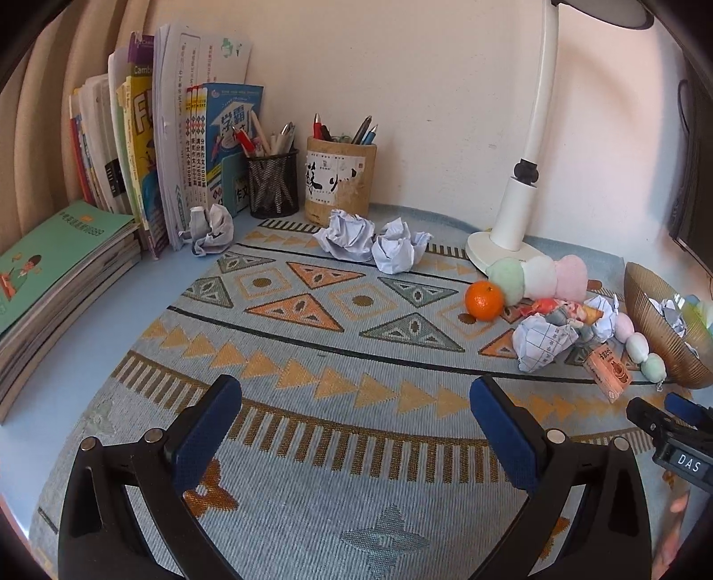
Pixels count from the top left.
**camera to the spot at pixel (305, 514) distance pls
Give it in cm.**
10.6cm

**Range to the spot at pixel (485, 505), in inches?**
4.3in

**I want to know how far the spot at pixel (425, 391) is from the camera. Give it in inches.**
7.0in

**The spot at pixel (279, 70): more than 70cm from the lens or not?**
no

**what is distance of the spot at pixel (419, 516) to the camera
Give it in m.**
0.108m

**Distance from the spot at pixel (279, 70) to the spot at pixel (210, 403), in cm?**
47.2cm

